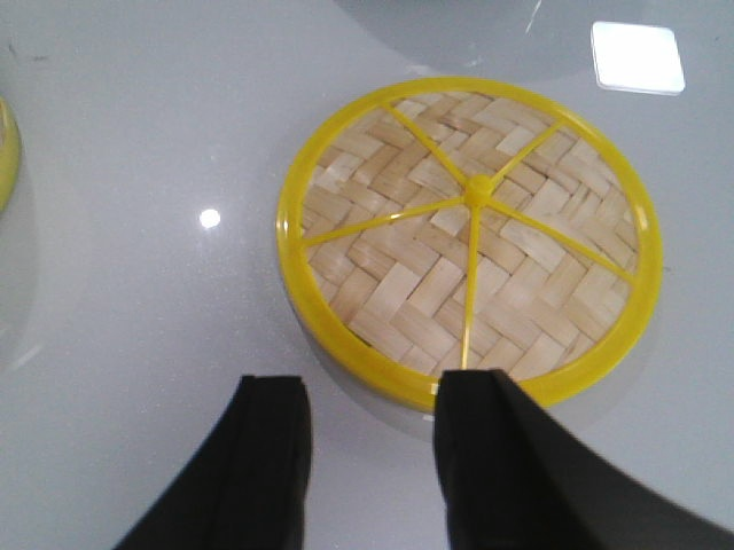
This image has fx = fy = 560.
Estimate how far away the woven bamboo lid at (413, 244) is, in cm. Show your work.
Actual size ≈ 21.6 cm
Opposite edges: (280, 251), (658, 233)
Size in pixels = sqrt((658 - 280)^2 + (251 - 233)^2) = 378 px
Depth = focal length * actual size / size in pixels = 560 * 21.6 / 378 = 32.0 cm
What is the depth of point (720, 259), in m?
0.34
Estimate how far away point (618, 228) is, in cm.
32.2
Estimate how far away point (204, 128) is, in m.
0.37
